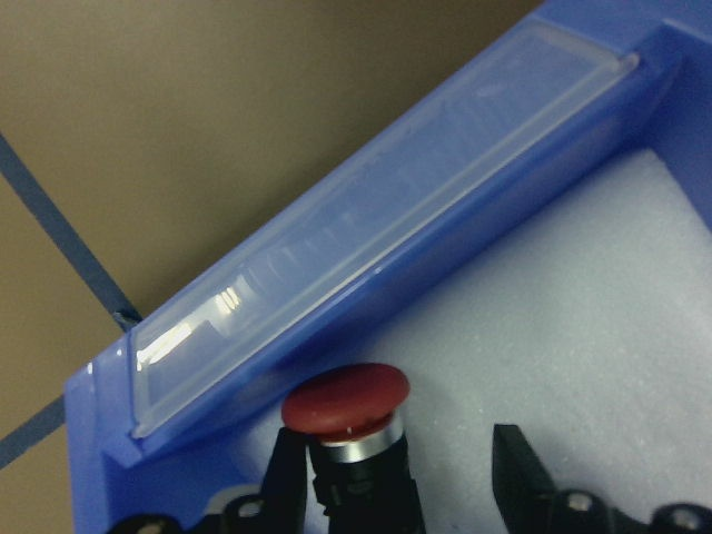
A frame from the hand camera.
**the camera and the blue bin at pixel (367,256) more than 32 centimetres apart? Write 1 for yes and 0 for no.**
0

